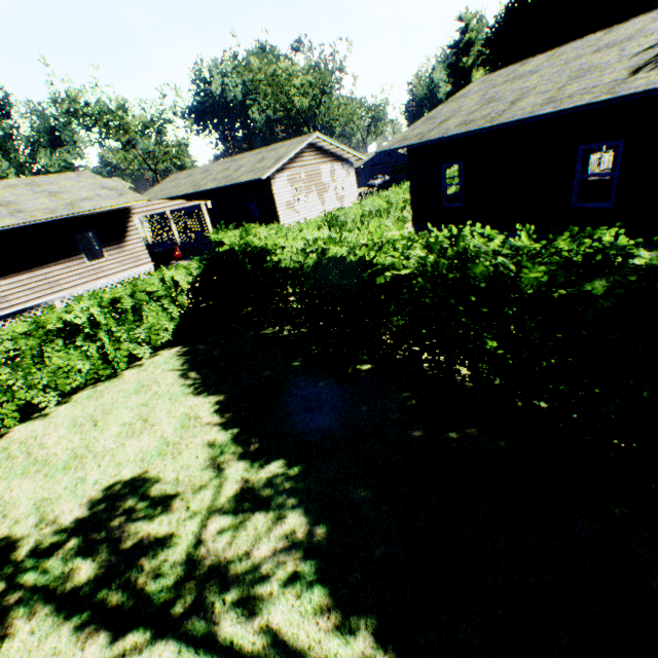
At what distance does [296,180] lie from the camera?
24156 mm

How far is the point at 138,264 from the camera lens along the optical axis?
19.0 meters

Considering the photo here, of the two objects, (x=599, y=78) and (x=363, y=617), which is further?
(x=599, y=78)

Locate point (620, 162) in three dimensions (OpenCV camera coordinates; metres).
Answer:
(7.34, -4.18, 8.28)

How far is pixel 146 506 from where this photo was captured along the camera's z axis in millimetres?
5203

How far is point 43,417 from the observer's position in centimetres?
816

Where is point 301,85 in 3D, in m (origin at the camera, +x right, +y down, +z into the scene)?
(-5.21, -46.49, 62.91)

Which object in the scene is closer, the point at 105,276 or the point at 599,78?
the point at 599,78

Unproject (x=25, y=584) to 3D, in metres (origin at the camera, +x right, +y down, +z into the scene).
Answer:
(-4.08, 3.43, 4.41)

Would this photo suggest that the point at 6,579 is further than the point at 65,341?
No

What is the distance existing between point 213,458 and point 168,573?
1.87m

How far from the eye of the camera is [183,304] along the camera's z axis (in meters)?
10.8

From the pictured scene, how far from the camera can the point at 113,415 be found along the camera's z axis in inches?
302

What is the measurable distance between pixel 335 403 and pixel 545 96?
10236 mm

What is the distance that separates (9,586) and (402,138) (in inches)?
655

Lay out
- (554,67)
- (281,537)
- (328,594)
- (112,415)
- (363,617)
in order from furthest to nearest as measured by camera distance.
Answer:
1. (554,67)
2. (112,415)
3. (281,537)
4. (328,594)
5. (363,617)

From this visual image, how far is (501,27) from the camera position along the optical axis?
163ft

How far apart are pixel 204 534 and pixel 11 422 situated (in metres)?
6.53

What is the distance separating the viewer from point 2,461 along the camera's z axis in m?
6.90

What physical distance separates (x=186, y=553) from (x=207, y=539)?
28 centimetres

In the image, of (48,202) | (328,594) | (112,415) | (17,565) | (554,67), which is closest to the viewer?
(328,594)

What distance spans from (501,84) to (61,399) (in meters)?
17.9

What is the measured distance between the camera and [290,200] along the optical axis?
23969 millimetres
